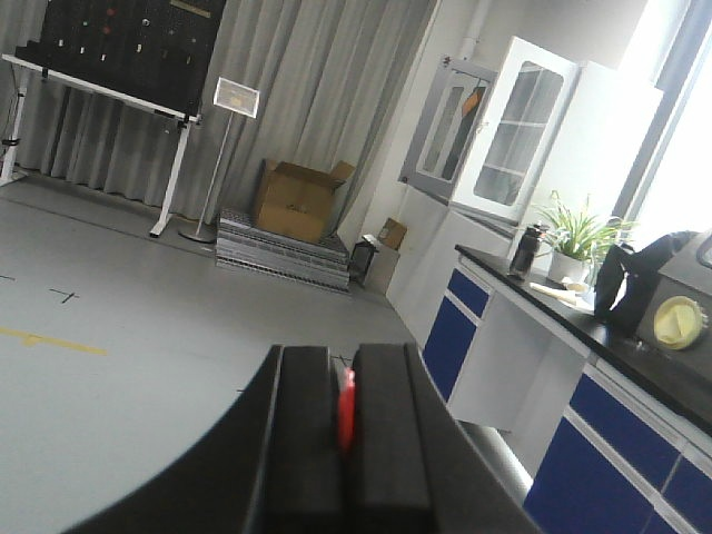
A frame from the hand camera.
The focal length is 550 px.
farther of the spot at (x=329, y=260) and the spot at (x=69, y=81): the spot at (x=329, y=260)
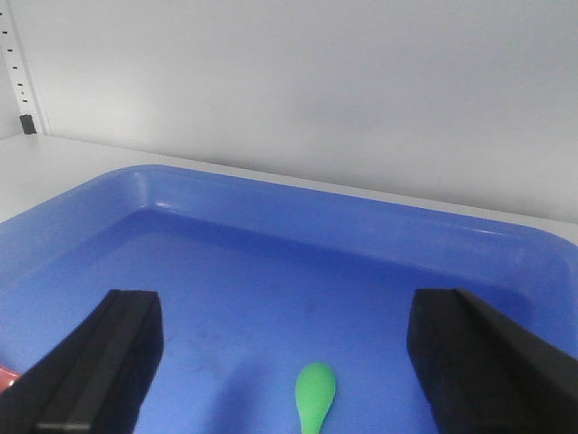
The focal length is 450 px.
farther of the spot at (x=566, y=54) and the spot at (x=303, y=165): the spot at (x=303, y=165)
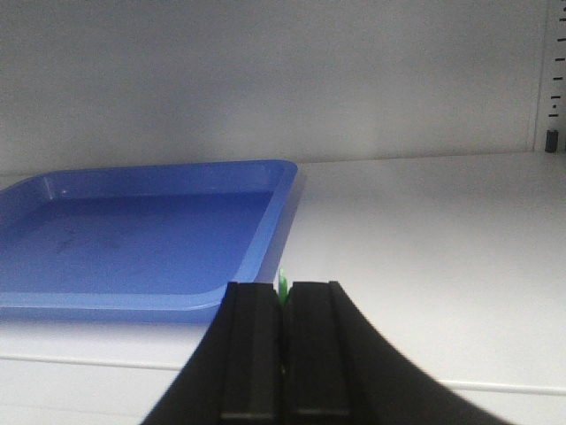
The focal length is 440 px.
farther of the spot at (x=349, y=377) and the spot at (x=416, y=251): the spot at (x=416, y=251)
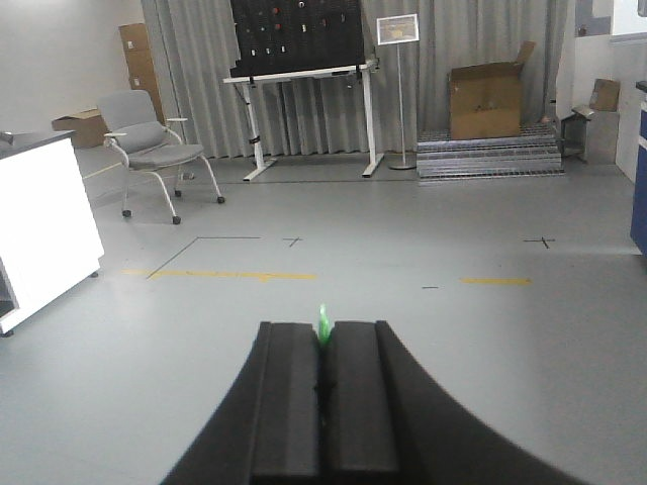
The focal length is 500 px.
farther of the spot at (x=309, y=122) and the spot at (x=296, y=272): the spot at (x=309, y=122)
